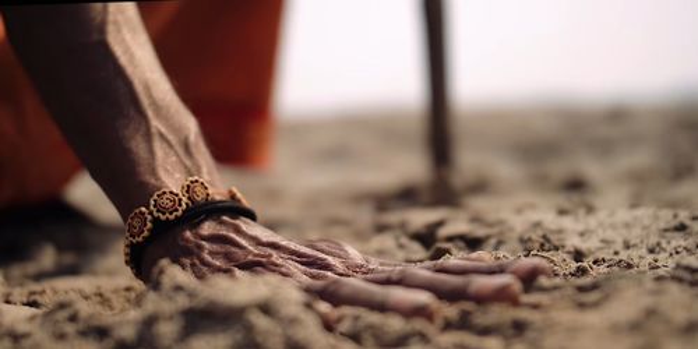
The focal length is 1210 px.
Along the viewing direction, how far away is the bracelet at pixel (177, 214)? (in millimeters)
549
